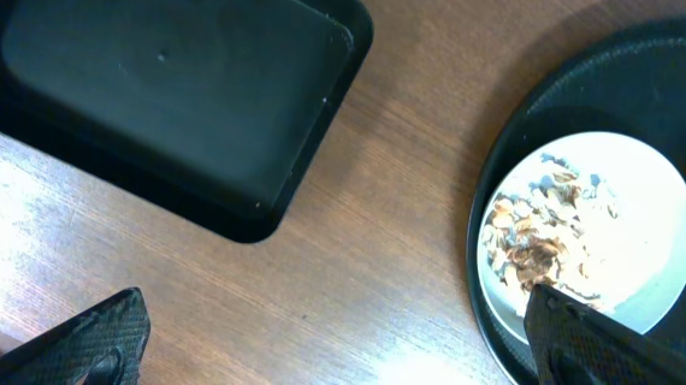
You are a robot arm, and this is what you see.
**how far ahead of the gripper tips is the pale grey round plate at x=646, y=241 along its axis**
20.3 cm

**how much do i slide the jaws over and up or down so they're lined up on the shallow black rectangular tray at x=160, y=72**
Left 13.9 cm, up 0.7 cm

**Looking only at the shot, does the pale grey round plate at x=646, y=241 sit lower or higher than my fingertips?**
Higher

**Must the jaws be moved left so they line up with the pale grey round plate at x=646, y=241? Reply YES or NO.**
NO

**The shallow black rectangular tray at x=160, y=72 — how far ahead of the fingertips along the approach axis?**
23.2 cm

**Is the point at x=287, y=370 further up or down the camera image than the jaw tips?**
Down

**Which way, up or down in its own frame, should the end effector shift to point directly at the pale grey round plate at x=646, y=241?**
Down

